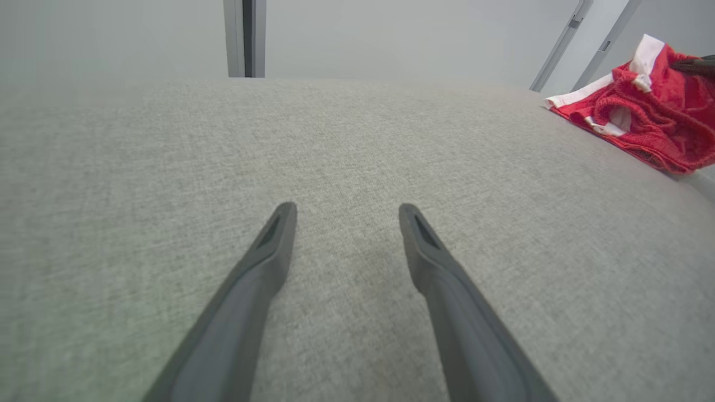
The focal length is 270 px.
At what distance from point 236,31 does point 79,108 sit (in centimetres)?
40.9

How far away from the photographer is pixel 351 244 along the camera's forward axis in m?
0.105

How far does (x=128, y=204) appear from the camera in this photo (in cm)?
9.8

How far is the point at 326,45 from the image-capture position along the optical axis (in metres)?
0.561

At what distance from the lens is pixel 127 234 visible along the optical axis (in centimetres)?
8.9

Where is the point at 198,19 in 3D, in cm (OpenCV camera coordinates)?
(-25.5, -27.8, 42.5)

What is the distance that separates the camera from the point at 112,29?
14.94 inches

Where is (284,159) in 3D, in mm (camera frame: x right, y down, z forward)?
(-36, -16, 135)

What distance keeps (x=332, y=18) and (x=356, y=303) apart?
585mm

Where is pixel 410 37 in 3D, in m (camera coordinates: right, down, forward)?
(0.122, -0.364, 0.636)

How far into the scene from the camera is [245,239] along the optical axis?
9.7 cm

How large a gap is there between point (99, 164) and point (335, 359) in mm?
120

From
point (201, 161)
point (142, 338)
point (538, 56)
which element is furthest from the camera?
point (538, 56)

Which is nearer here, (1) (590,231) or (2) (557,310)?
(2) (557,310)

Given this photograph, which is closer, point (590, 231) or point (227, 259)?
point (227, 259)

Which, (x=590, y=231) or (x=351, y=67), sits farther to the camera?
(x=351, y=67)

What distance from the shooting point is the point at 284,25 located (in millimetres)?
501

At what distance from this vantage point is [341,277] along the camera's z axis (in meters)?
0.093

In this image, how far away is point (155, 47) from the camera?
419mm

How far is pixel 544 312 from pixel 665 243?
0.124 metres

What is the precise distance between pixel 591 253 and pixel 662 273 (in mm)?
42

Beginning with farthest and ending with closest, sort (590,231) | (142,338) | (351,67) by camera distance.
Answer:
(351,67) → (590,231) → (142,338)

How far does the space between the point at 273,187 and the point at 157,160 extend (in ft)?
0.168
